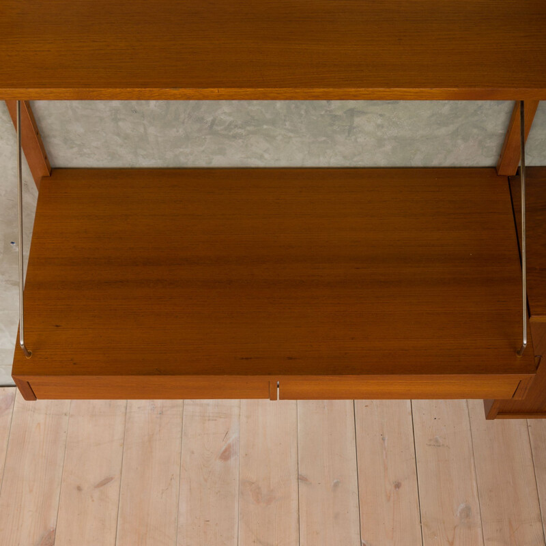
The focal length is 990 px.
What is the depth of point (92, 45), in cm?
140.7
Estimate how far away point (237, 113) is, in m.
1.653
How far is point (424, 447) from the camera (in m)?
2.035
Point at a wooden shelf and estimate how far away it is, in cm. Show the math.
Location: (275, 283)
Opposite edges: (25, 287), (516, 283)
Size in pixels = √((516 − 25)² + (287 − 283)²) = 491 px
True size ≈ 79.4 cm
Distance from the camera = focal length × true size ÷ size in pixels = 990 × 79.4 ÷ 491 = 160.1 cm
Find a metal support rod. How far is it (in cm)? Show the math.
Location: (21, 260)
Opposite edges: (19, 100), (27, 356)
Size in pixels = √((27 − 19)² + (356 − 100)²) = 256 px
True size ≈ 39.6 cm
Distance from the camera = focal length × true size ÷ size in pixels = 990 × 39.6 ÷ 256 = 153.1 cm
